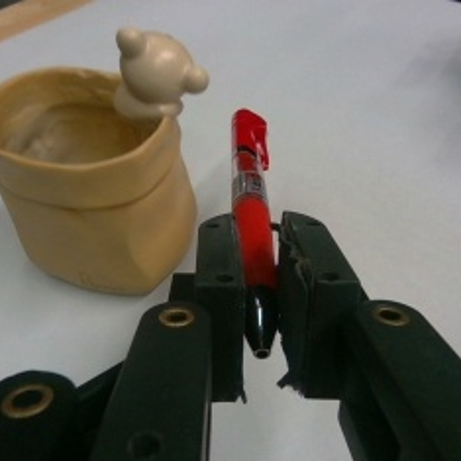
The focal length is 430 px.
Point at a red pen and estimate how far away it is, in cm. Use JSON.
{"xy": [250, 157], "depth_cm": 15.5}
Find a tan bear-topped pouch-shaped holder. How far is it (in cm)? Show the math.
Location: (114, 250)
Edges: (52, 68), (143, 291)
Size in pixels = √((143 - 52)² + (291 - 68)²) = 241 px
Real size ≈ 10.6 cm
Distance = focal length × real size / size in pixels = 430 × 10.6 / 241 = 18.9 cm
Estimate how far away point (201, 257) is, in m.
0.089
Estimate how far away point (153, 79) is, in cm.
15.3
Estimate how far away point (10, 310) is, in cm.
19.4
